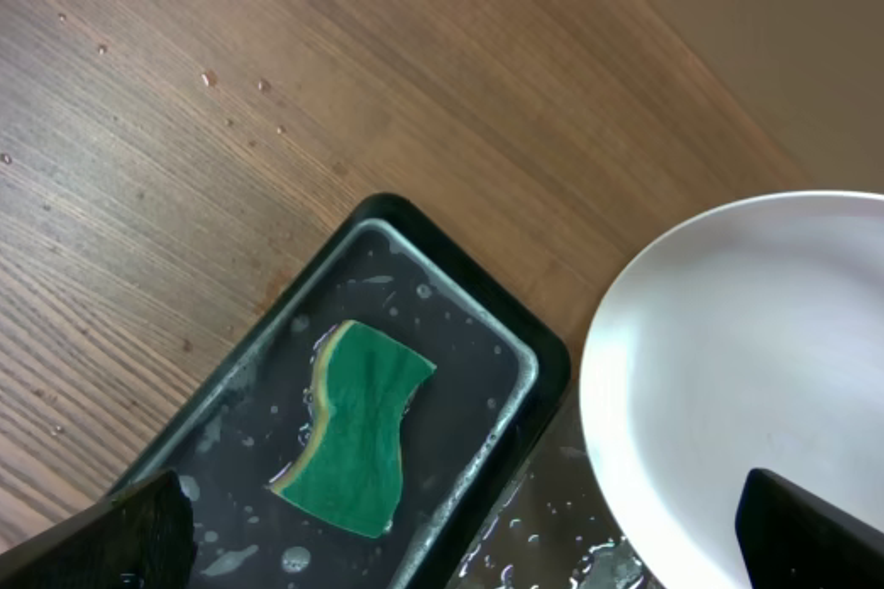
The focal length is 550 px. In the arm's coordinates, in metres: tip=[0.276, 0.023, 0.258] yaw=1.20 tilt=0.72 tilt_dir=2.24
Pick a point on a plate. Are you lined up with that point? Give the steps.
Plate: at (803, 373)
Spot straight below the gripper: (285, 418)
Offset right in the image ≈ 0.155 m
Offset up in the image ≈ 0.026 m
Image right, in the arm's axes = (cos(yaw), sin(yaw)) = (cos(1.20), sin(1.20)) = (0.362, 0.932)
Image up, in the arm's axes = (-sin(yaw), cos(yaw)) = (-0.932, 0.362)
Move = offset right × image right + offset up × image up = 0.155 × (0.362, 0.932) + 0.026 × (-0.932, 0.362) = (0.032, 0.154) m
New position = tip + move = (0.276, 0.023) + (0.032, 0.154) = (0.308, 0.177) m
Distance to move = √(0.032² + 0.154²) = 0.157 m
Lined up (within 0.02 m)? 0.157 ≥ 0.02, so no
